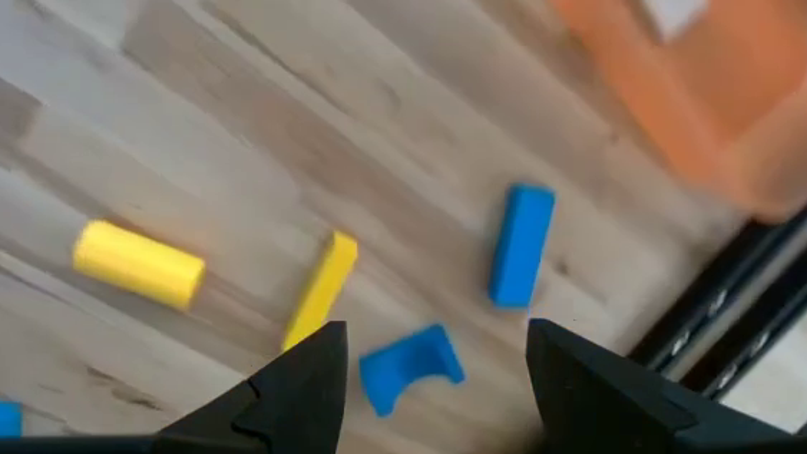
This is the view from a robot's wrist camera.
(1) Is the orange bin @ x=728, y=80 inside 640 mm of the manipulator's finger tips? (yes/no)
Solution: yes
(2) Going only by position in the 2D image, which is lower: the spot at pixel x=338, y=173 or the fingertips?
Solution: the fingertips
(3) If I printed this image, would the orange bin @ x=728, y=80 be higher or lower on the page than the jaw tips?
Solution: higher
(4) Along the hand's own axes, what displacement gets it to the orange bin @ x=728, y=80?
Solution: right: 197 mm; up: 59 mm; forward: 214 mm
